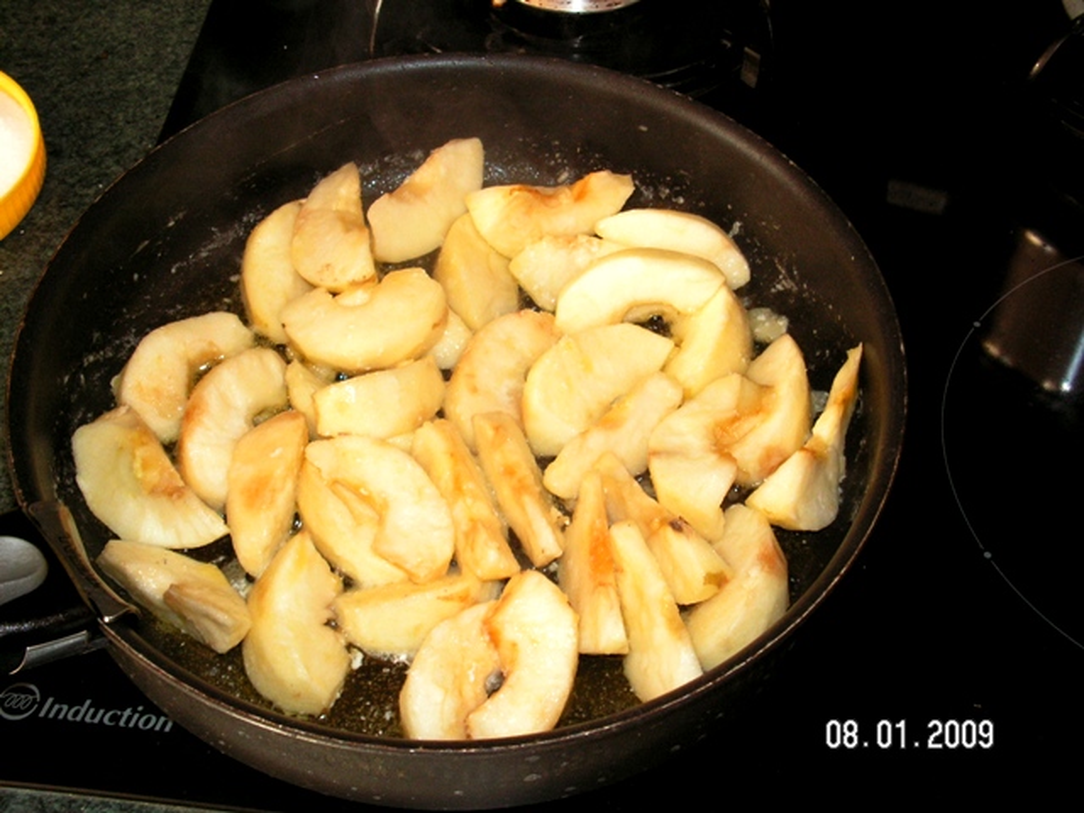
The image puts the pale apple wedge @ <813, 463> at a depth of 52.1 centimeters.
